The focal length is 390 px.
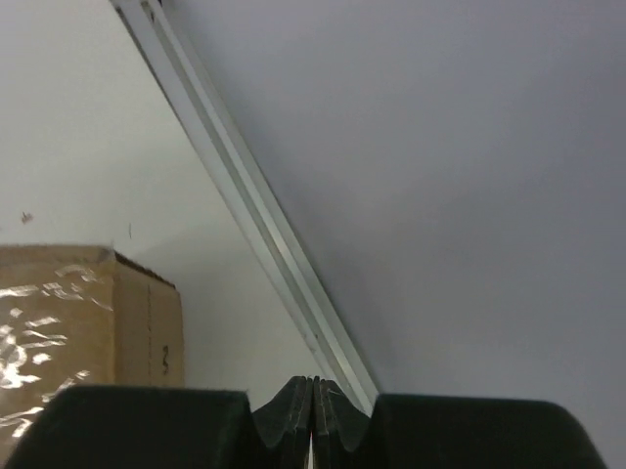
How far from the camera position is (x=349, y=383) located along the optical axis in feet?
1.219

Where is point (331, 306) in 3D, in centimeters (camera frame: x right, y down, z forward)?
(2.0, 7.2, 38.0)

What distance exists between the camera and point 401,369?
37.8cm

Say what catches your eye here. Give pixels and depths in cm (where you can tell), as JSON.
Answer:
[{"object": "grey wall", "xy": [440, 195]}, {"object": "aluminium rail", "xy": [249, 211], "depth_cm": 37.4}]

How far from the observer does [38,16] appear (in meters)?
0.354

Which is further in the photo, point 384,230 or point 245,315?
point 245,315

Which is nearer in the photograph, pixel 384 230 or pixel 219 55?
pixel 384 230

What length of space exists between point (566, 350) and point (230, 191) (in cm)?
29.2

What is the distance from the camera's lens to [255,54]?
0.323m

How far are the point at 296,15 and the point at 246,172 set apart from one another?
170mm

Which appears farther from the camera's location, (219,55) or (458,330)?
(219,55)

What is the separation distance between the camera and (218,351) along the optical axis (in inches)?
13.67

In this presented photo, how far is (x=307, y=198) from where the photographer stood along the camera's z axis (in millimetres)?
385

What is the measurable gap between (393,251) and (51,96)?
0.335 m

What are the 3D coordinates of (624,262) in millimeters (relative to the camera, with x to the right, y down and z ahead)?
(126, 12, 153)

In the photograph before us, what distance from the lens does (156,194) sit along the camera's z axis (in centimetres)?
35.6

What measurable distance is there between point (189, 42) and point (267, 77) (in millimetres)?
129

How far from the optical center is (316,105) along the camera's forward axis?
282 millimetres
